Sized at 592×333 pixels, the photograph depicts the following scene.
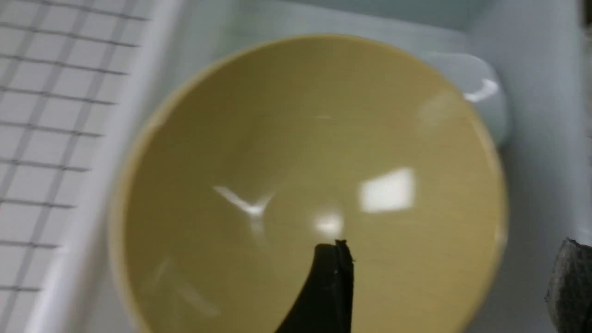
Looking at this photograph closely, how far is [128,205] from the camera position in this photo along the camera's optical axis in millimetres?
240

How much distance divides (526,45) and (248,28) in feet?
1.045

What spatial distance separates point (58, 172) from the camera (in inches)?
16.92

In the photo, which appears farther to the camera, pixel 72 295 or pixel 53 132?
pixel 53 132

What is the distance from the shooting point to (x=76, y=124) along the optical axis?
45.2 centimetres

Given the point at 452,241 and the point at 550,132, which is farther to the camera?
the point at 550,132

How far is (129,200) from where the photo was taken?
241 mm

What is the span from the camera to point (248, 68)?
284mm

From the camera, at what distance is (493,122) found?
0.428 meters

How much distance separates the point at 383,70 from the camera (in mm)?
295

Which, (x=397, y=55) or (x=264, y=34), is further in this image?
(x=264, y=34)

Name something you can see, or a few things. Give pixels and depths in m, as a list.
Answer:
- yellow bowl (296, 185): 0.338 m

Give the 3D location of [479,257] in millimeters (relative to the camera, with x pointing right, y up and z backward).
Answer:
(106, -51, -246)

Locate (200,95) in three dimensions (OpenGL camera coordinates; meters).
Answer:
(-0.064, 0.050, -0.272)

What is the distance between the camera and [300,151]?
1.089 ft

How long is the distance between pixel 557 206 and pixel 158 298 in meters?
0.315

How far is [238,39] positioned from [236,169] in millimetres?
271

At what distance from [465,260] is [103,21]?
1.571 ft
